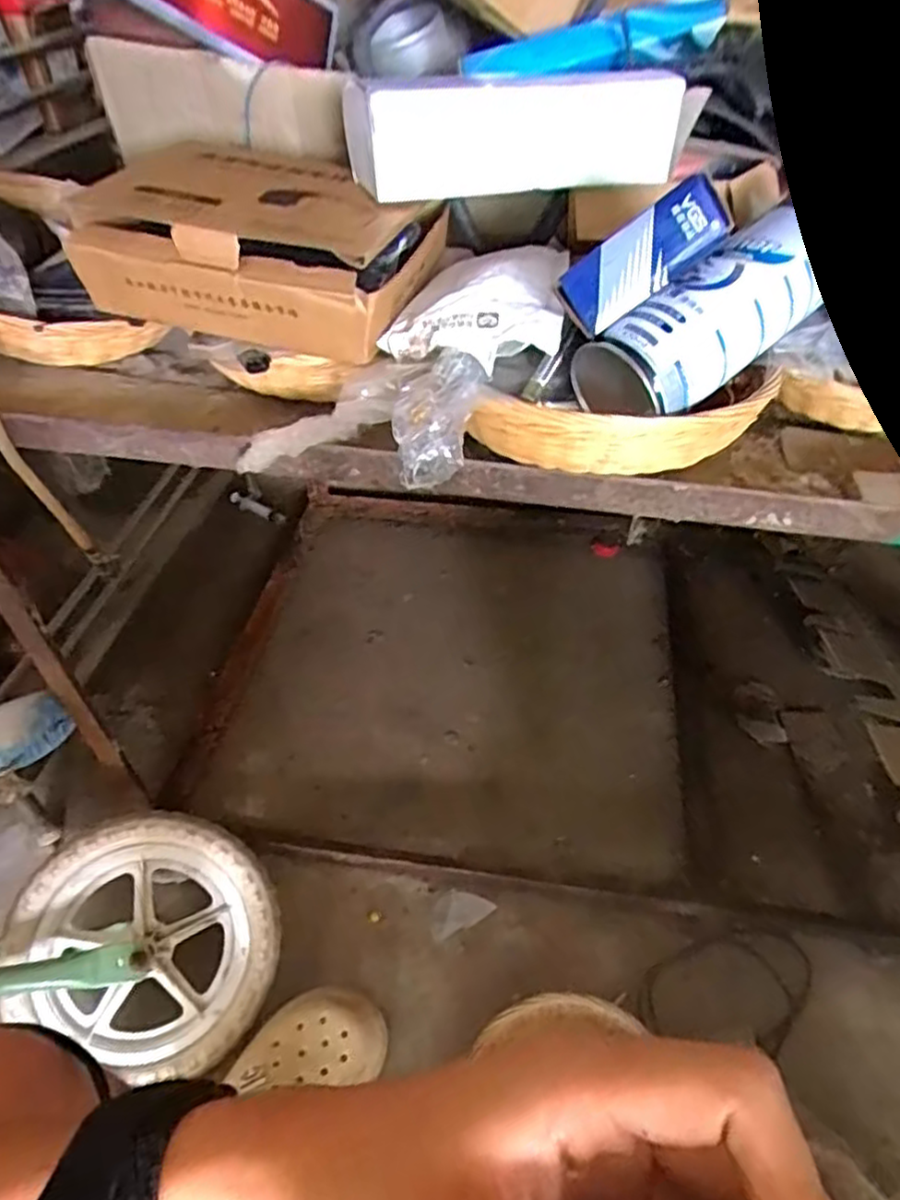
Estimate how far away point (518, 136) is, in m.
0.414
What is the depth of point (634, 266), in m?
0.352
